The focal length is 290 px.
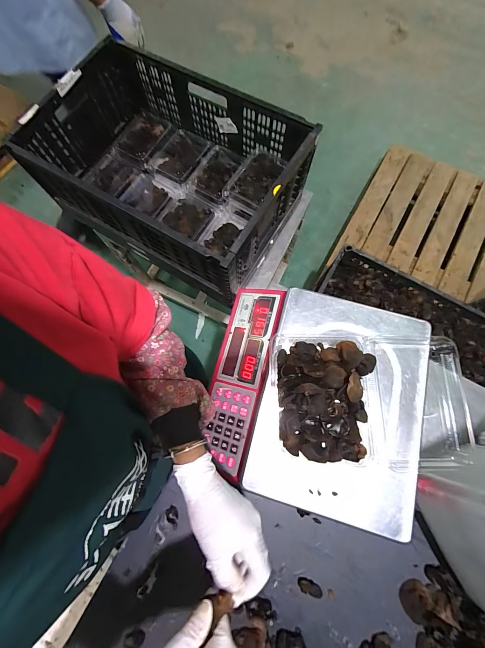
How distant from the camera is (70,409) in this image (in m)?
0.226

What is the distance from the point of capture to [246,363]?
1.572 feet

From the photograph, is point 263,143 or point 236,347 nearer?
point 236,347

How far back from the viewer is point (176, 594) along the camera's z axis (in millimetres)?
451

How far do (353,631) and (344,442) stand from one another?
29.7cm

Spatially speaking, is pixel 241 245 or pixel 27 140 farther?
pixel 27 140

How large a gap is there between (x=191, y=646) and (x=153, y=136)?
1.007 m

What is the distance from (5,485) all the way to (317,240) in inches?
56.15

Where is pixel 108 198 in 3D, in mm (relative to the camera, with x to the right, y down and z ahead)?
(-276, -260, 580)

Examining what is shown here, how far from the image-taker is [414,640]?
44.9 centimetres

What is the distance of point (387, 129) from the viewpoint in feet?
4.937

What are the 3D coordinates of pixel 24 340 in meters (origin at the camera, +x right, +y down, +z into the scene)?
(-0.151, 0.011, 0.199)

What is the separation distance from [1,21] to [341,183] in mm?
1380

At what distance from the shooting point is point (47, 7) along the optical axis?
0.695 meters

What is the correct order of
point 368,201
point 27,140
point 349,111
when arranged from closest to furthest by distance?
1. point 27,140
2. point 368,201
3. point 349,111

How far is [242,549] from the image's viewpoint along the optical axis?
31.2 centimetres

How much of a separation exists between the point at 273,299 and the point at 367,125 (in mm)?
1561

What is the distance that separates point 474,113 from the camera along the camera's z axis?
152.4 cm

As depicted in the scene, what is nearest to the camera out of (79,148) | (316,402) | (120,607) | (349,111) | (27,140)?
(316,402)

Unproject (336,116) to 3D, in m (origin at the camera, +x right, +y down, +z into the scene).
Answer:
(0.503, -1.113, 1.515)

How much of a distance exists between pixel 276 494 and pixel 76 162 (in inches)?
36.59

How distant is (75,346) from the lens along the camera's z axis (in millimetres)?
233

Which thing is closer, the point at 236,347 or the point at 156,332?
the point at 156,332
